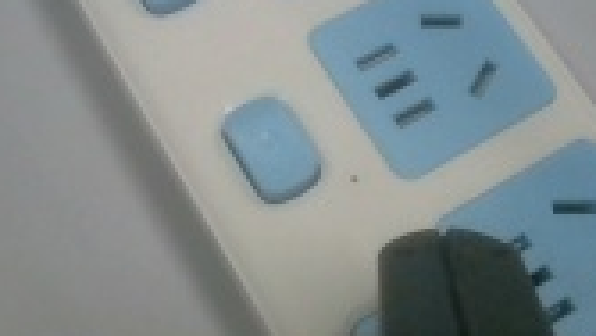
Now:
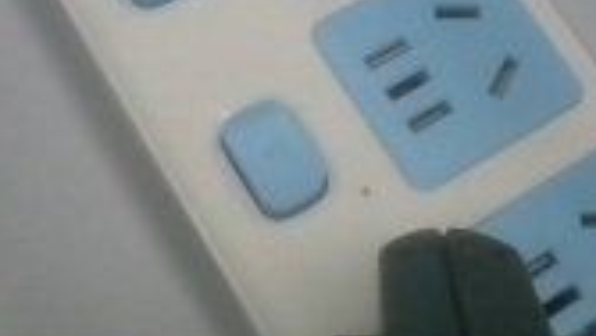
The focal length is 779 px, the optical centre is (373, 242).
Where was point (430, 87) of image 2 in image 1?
[415, 87]
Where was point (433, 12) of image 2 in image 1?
[419, 21]
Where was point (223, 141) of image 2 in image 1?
[225, 133]
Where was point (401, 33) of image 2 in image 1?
[390, 39]
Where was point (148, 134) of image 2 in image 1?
[157, 126]
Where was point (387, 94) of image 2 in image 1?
[376, 93]
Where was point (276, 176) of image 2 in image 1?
[273, 165]
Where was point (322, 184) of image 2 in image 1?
[315, 172]
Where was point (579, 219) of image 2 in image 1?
[552, 207]
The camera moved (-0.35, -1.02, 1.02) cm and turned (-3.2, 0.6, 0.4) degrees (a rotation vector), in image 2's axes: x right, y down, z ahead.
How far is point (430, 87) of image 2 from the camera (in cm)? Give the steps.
In image 1: (415, 87)
Lens distortion: small
Without the rotation = (415, 87) rotated by (3.2, -0.6, -0.4) degrees = (406, 41)
Parallax in y = 41 - 87 = -46 px
Pixels from centre = 41 - 242 = -201 px
Depth = (focal length × move down - pixels from centre × move ahead) / parallax = (779 × (-1.02) - (-201) × 1.02) / (-46) = (-794.58 - (-205.02)) / (-46) = -589.56 / (-46) = 12.8 cm
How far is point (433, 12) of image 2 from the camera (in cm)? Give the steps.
In image 1: (419, 21)
Lens distortion: small
Without the rotation = (419, 21) rotated by (3.2, -0.6, -0.4) degrees = (410, -27)
Parallax in y = -27 - 12 = -39 px
Pixels from centre = -27 - 242 = -269 px
Depth = (focal length × move down - pixels from centre × move ahead) / parallax = (779 × (-1.02) - (-269) × 1.02) / (-39) = (-794.58 - (-274.38)) / (-39) = -520.2 / (-39) = 13.3 cm
